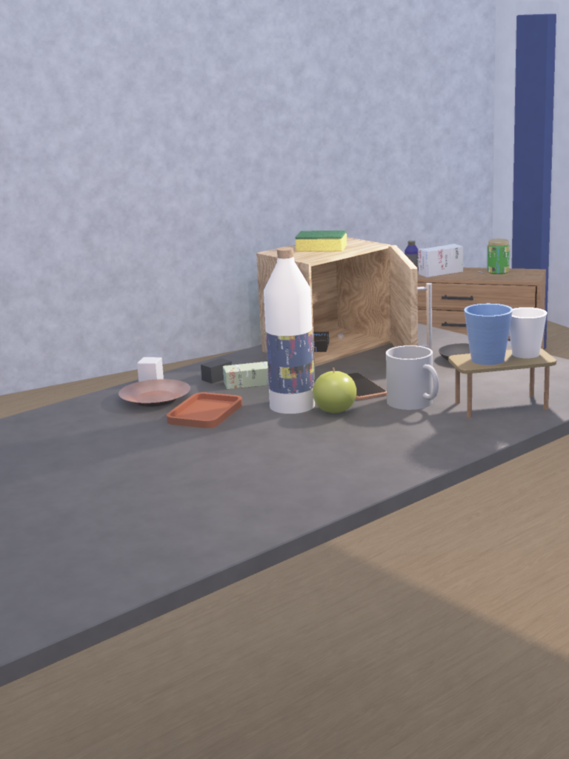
How much distance separates the camera from the tray near (204, 410)? I need it in metres.
2.14m
how much farther is the point at (424, 317) compared to the sponge near (321, 241)
I need it in metres.
1.85m
Determine whether the block near (214, 370) is located at a distance greater than 4m from the camera. (Y/N)
N
